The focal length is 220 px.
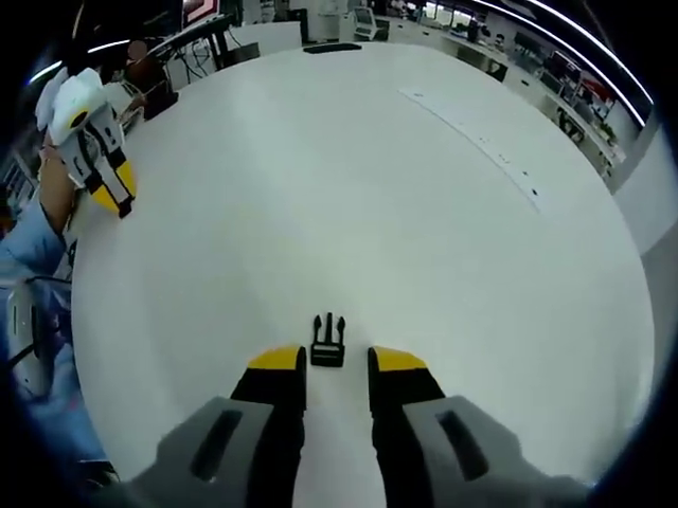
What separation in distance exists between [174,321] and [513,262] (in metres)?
0.29

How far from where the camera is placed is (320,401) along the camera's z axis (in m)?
0.12

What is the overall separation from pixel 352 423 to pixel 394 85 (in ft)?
1.57

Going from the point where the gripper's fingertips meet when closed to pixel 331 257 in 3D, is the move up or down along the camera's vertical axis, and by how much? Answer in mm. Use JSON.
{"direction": "up", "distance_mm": 51}

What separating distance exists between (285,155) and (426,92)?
31.7cm

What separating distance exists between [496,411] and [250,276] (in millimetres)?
216

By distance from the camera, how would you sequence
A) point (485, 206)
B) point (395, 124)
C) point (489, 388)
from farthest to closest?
point (395, 124) → point (485, 206) → point (489, 388)

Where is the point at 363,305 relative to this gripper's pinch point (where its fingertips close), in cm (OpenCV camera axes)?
(0.6, -1.9, 1.7)

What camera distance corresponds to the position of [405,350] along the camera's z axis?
0.13m

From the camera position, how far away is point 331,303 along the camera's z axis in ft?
0.47

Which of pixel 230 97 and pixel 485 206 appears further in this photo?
pixel 230 97

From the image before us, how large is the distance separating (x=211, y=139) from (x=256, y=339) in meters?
0.26

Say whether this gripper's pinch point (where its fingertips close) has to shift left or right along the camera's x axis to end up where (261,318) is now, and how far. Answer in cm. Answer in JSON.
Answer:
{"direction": "left", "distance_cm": 6.2}

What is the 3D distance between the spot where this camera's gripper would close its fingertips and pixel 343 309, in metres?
0.02

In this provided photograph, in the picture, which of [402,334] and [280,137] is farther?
[280,137]

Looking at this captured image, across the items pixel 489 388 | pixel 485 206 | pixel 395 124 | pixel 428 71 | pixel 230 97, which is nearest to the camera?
pixel 489 388

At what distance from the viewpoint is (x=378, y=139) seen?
0.746 ft

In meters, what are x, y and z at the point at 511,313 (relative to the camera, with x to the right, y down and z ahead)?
(0.144, 0.052, 0.139)

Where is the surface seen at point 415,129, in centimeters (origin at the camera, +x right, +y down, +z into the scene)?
(10.0, -15.6, 24.3)

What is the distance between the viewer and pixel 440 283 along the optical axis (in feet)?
0.50

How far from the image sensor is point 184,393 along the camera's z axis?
10.8 cm

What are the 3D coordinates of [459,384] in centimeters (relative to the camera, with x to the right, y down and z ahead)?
(8.4, 9.3, 11.7)

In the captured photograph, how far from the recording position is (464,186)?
0.20 meters

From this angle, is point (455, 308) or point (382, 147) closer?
point (455, 308)

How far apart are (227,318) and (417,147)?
0.826 feet

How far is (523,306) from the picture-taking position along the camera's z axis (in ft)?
0.46

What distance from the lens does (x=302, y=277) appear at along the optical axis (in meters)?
0.15
